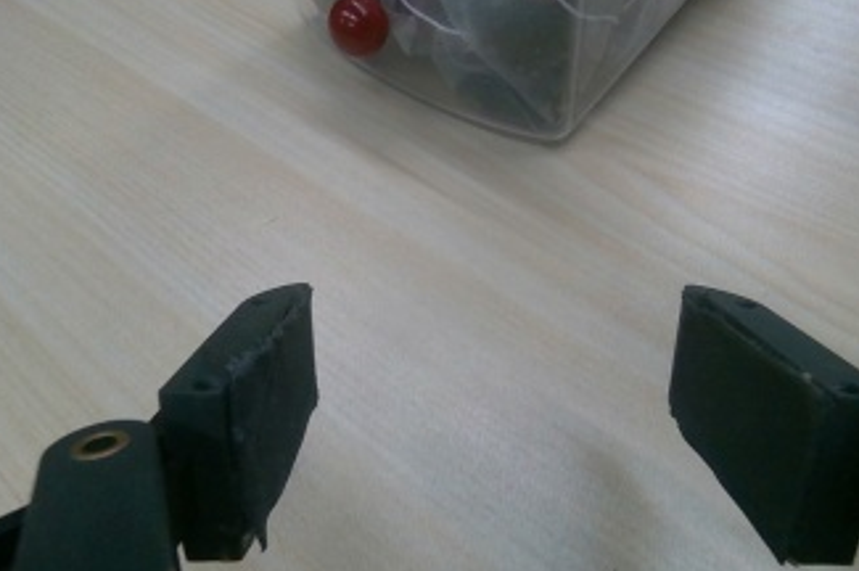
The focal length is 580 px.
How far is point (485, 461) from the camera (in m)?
0.126
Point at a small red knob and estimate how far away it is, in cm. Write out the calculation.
Location: (358, 14)
Edge pixels: (329, 25), (387, 25)
Size in the image = 387 - 329 = 58 px
True size ≈ 1.6 cm
Depth = focal length · true size / size in the image = 580 · 1.6 / 58 = 16.0 cm
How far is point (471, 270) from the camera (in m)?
0.153
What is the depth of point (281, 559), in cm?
11.6
